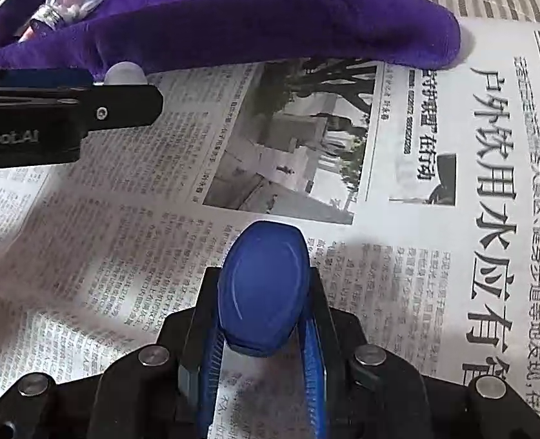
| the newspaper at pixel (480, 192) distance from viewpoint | 0.127 meters. |
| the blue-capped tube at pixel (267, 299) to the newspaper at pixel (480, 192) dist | 0.086 meters. |
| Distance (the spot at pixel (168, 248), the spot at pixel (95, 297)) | 0.037 meters. |
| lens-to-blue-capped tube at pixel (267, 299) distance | 0.097 meters. |
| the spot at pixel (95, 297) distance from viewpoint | 0.144 meters. |
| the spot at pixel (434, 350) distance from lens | 0.106 meters. |
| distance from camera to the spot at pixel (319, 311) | 0.096 meters. |
